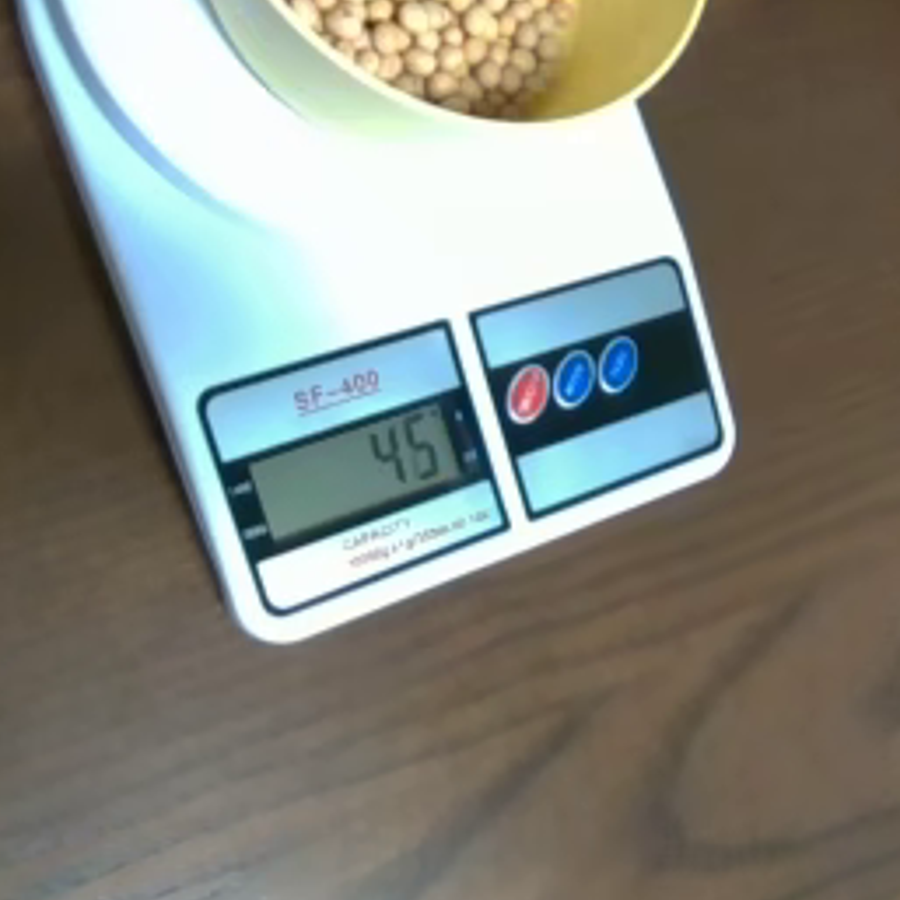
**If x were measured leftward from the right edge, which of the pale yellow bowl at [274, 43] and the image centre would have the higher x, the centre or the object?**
The object

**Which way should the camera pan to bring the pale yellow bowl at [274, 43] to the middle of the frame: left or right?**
Left

